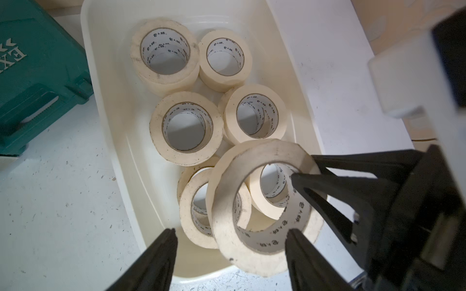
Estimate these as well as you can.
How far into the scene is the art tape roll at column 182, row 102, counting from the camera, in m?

0.267 metres

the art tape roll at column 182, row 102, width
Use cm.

11.5 centimetres

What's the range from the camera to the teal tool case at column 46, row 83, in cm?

25.1 centimetres

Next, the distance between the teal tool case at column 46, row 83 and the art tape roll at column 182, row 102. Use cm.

20.8 centimetres

